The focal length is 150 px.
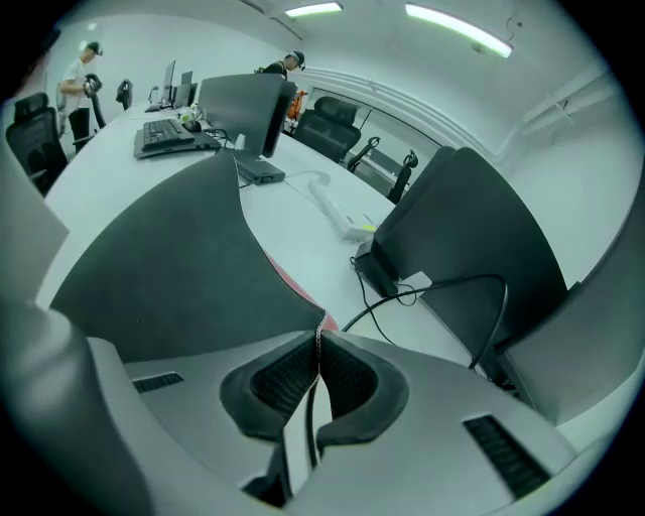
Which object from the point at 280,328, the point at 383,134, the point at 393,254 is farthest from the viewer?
the point at 383,134

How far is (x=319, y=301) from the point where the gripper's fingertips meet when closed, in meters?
0.08

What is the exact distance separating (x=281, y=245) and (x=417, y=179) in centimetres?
26.3

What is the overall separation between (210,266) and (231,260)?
27mm

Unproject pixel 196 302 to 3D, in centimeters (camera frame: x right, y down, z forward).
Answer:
(-12.7, 5.0, 12.5)

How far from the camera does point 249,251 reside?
192 millimetres

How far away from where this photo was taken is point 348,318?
0.618ft

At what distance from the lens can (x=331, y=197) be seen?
0.36 meters

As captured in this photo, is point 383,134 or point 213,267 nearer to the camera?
point 213,267

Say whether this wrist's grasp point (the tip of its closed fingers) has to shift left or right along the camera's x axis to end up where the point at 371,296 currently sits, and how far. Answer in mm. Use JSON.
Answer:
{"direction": "right", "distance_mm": 89}

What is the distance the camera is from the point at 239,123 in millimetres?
374

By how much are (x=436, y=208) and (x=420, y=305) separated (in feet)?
0.61

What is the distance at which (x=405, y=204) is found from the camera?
23.9 cm

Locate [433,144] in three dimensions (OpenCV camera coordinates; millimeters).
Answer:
(2160, -2082, 2100)

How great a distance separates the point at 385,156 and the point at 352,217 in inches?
126.65

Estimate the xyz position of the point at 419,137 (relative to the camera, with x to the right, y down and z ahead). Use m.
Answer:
(1.935, -2.266, 2.196)

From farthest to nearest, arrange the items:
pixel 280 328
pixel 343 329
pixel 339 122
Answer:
pixel 339 122 → pixel 343 329 → pixel 280 328

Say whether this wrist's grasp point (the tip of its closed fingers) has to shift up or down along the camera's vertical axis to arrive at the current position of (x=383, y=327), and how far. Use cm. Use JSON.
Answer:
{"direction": "down", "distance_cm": 5.3}

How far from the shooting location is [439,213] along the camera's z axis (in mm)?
191

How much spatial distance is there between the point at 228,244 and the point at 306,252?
11.6 centimetres

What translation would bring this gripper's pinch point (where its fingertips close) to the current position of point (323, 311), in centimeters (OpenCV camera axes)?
(1.0, 1.9, 7.3)

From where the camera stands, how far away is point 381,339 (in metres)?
0.18

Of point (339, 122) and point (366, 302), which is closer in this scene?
point (366, 302)

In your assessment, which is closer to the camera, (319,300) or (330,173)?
(319,300)

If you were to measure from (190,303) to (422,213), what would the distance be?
326 millimetres

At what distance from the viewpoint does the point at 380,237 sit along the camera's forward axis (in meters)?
0.29

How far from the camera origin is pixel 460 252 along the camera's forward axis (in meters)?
0.19
